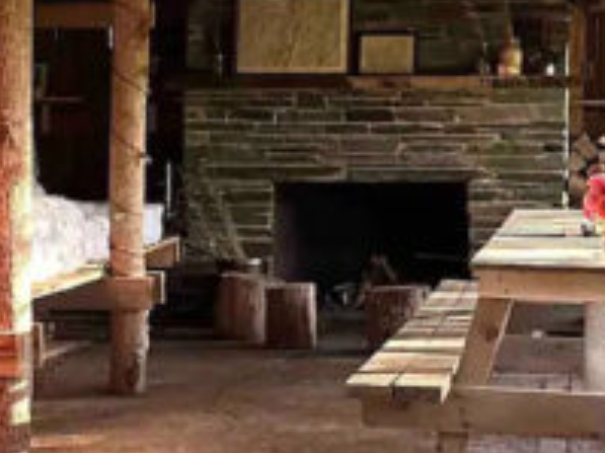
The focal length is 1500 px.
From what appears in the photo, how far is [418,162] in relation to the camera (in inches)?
441

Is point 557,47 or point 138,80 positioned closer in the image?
point 138,80

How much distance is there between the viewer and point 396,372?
4.65m

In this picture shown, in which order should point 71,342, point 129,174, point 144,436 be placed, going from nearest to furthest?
point 144,436 → point 129,174 → point 71,342

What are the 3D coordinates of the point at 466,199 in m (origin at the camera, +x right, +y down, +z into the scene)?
(1.26, -0.21, 11.60)

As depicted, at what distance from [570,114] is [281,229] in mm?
2389

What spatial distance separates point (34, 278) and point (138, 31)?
1.51m

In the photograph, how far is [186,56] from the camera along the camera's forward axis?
37.5 feet

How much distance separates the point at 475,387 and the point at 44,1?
6.47 metres

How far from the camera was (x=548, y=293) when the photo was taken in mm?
4556

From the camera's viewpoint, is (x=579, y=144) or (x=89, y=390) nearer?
(x=89, y=390)

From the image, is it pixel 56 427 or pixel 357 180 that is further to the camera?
pixel 357 180

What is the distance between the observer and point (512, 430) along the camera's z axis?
443 centimetres

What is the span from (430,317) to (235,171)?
5.24 m

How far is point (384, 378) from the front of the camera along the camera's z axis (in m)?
4.51

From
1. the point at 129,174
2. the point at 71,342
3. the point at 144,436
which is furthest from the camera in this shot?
the point at 71,342

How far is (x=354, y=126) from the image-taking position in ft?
36.9

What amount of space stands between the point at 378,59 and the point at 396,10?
40 cm

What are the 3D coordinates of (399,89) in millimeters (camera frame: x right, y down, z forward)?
(719, -1016, 11167)

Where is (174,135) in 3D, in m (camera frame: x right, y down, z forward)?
(-1.02, -0.73, 11.89)

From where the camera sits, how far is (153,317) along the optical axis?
1120cm

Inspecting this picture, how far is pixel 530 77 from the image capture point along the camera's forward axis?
11.0 meters

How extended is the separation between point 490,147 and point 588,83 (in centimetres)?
126
